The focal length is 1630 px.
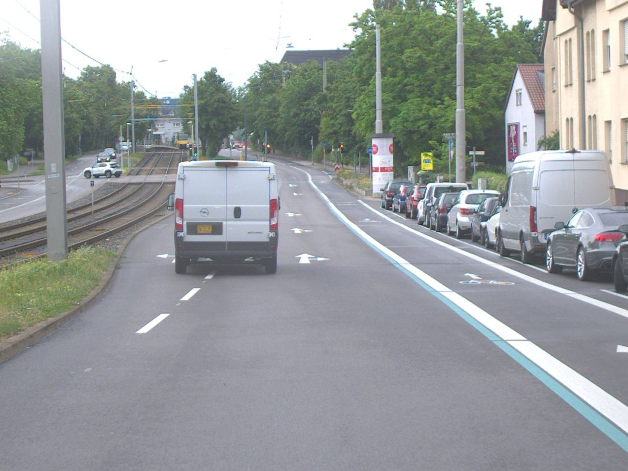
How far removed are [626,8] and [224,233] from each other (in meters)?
27.4

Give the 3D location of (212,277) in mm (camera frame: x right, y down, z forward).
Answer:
(-1890, 783, 30403)

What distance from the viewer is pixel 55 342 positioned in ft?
56.3

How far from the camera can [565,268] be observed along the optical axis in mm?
33402

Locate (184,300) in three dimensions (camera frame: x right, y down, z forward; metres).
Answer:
(-1.94, 0.97, 24.39)

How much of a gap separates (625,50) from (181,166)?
30.9 meters

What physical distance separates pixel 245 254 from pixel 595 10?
3525cm

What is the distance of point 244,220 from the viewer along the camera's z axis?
101 ft

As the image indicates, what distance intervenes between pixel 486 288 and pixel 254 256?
5.16m

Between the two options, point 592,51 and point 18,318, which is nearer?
point 18,318

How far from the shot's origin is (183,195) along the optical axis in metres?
30.7

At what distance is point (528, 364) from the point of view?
1513 cm

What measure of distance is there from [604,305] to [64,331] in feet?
28.7

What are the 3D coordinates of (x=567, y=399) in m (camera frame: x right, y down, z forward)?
(1.93, 1.24, 12.47)

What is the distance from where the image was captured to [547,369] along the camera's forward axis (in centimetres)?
1472

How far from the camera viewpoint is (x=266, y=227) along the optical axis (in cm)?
3098

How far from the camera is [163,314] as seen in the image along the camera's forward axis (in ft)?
70.4

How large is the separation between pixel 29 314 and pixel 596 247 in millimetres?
14451

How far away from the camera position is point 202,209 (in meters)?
30.9
